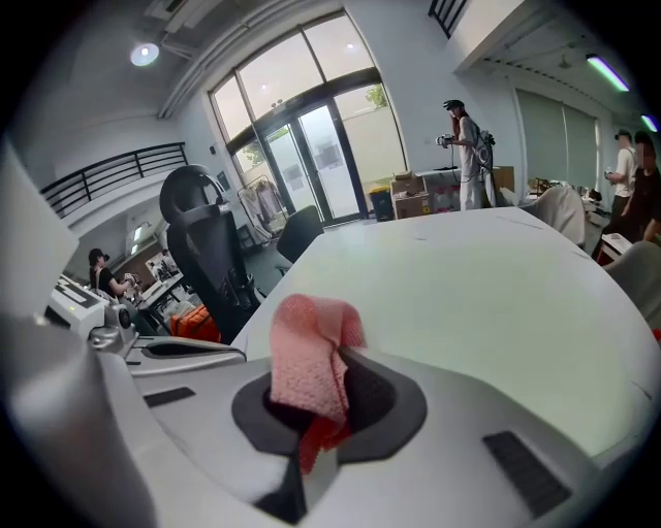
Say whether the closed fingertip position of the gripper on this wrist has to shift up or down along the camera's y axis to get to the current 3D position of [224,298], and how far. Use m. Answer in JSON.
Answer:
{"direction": "down", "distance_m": 0.057}

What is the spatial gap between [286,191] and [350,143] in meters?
1.66

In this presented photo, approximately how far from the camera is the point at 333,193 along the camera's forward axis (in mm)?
3051

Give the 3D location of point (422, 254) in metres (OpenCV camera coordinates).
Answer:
(0.171, -0.029, 0.279)

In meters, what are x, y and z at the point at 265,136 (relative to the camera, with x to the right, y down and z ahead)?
(-1.447, -2.807, 2.550)

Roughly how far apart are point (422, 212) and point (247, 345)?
92.21 inches

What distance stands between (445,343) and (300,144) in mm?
3614

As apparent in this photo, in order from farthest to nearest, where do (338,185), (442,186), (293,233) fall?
1. (338,185)
2. (442,186)
3. (293,233)

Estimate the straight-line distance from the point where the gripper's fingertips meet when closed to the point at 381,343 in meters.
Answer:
0.09

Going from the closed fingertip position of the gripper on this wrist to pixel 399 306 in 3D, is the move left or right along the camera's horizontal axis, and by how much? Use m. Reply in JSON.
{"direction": "right", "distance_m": 0.094}

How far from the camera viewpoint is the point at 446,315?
160 mm

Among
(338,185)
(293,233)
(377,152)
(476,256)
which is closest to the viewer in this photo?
(476,256)

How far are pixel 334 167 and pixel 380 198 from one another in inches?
44.31

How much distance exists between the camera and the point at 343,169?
2.73m

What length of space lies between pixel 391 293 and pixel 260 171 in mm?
3988

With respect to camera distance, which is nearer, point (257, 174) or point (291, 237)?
point (291, 237)

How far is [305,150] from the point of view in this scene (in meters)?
2.62

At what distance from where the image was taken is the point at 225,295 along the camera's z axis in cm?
52.7

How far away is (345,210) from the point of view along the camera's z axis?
3206 mm

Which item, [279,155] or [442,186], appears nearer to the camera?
[442,186]

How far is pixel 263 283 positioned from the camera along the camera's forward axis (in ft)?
7.35

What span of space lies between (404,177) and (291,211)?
243.5 cm

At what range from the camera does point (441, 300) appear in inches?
7.09

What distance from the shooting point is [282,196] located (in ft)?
10.53

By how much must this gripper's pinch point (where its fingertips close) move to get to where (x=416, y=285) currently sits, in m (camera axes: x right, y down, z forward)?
(0.131, -0.029, 0.113)

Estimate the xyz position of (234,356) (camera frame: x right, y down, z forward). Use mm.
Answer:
(-93, 82, 121)
